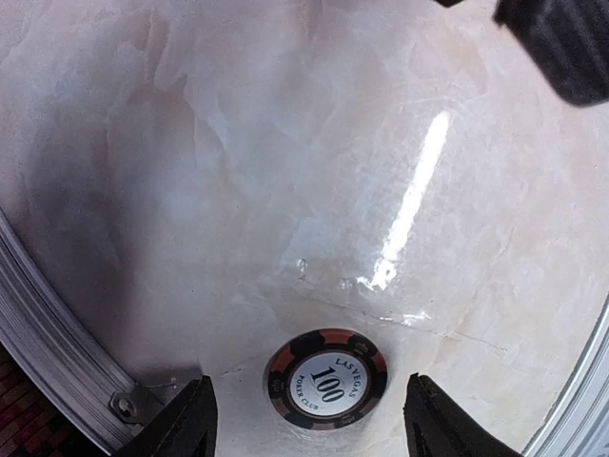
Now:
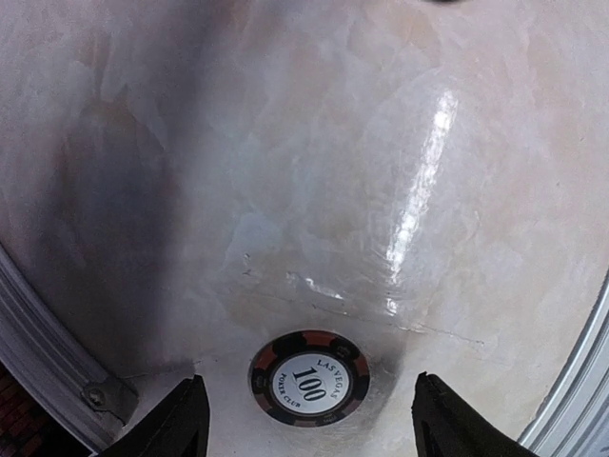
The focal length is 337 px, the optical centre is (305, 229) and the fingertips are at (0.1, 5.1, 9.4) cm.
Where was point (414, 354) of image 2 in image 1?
[449, 360]
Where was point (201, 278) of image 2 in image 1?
[252, 282]
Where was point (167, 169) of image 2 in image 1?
[226, 168]
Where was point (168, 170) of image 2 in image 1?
[227, 169]
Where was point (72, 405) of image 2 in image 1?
[99, 415]
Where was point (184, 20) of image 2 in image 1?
[250, 17]
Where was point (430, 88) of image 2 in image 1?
[477, 111]
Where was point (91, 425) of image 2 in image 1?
[120, 437]
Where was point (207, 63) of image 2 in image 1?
[275, 64]
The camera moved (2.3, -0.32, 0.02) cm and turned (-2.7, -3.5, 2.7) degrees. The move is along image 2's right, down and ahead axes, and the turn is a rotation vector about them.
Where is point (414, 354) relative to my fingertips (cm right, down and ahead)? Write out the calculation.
Same point in image 1: (449, 360)
Lens distortion: too large to triangulate
Depth ≈ 10.7 cm
Right of the camera ≈ 3.8 cm
Down from the camera ≈ 4.3 cm
Offset = (right, down, depth) - fingertips = (3.8, 4.3, 10.7) - (0.1, 5.1, 9.4) = (3.7, -0.8, 1.3) cm
Is that point where the fingertips would close? maybe
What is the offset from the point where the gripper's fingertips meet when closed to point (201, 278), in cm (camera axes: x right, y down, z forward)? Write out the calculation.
Same point in image 1: (252, 282)
Lens distortion: small
With the camera's turn undone = (252, 282) rotated by (2.7, 3.5, -2.7) degrees = (275, 267)
Parallax in x = 275 - 201 = 74 px
Pixels from centre = 275 - 305 = -30 px
Depth = (focal length × move right - pixels from centre × move ahead) / parallax = (337 × 2.3 - (-30) × 0.02) / 74 = (775.1 - (-0.6)) / 74 = 775.7 / 74 = 10.5 cm
Right of the camera ≈ -3.4 cm
Down from the camera ≈ 1.6 cm
Offset = (right, down, depth) - fingertips = (-3.4, 1.6, 10.5) - (0.1, 5.1, 9.4) = (-3.5, -3.5, 1.1) cm
Is that point where the fingertips would close? no
